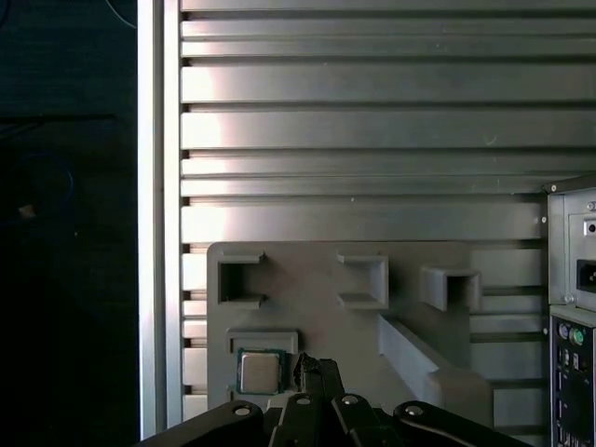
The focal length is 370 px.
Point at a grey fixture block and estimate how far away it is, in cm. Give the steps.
Location: (441, 279)
Edges: (421, 289), (480, 289)
Span in the image = 480 − 421 = 59 px
Actual span ≈ 4.5 cm
Distance = focal length × actual span ÷ span in the image = 370 × 4.5 ÷ 59 = 28.2 cm
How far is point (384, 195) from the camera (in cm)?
31.4
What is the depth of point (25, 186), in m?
1.177
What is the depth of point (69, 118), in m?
1.112
